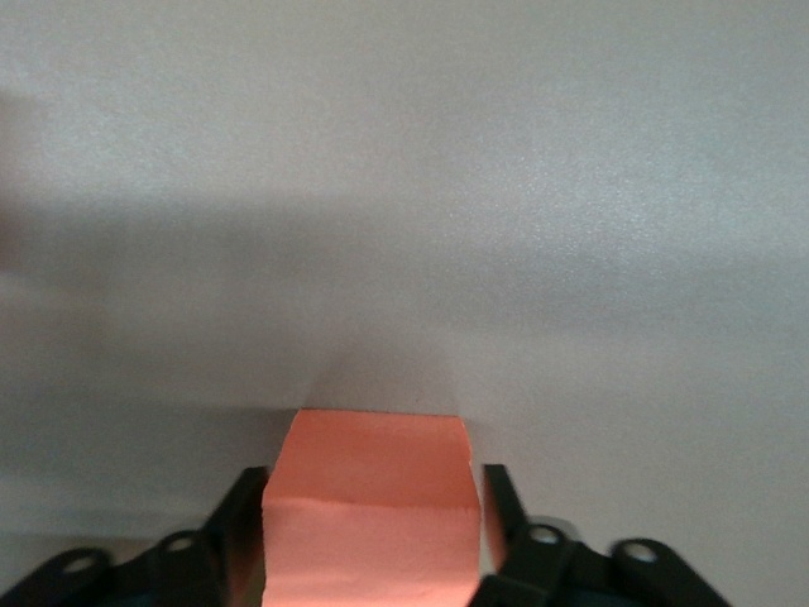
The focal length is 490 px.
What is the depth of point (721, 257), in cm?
17.9
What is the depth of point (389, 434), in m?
0.172
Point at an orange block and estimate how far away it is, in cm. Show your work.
Location: (372, 508)
Edge pixels: (263, 508), (479, 508)
Size in pixels = 479 - 263 = 216 px
Physical size ≈ 6.0 cm
Depth = focal length * physical size / size in pixels = 490 * 6.0 / 216 = 13.6 cm
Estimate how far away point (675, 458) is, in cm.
19.3
